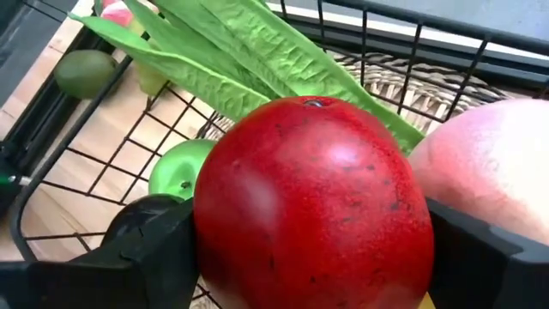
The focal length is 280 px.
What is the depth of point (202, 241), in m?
0.081
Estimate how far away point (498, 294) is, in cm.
6.2
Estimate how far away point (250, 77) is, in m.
0.179
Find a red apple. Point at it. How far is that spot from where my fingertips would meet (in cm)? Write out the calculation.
Where the fingertips would meet: pixel (307, 201), depth ≈ 10.9 cm
Red apple: pixel (313, 220), depth ≈ 6.7 cm
Forward = object depth - fingertip depth = 6.7 - 10.9 = -4.2 cm
Right of the fingertips ≈ -0.3 cm
Down from the fingertips ≈ -0.3 cm
Distance = √(forward² + right² + down²) = √((-4.2)² + (-0.3)² + (-0.3)²) = 4.2 cm
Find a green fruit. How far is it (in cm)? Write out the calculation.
Position in the image: (84, 69)
Opposite edges: (69, 95), (96, 51)
Size in the image = √((96 - 69)² + (95 - 51)²) = 52 px
True size ≈ 6.9 cm
Distance from the camera = focal length · true size / size in the image = 280 · 6.9 / 52 = 37.2 cm
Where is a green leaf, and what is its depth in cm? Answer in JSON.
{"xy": [233, 99], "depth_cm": 17.7}
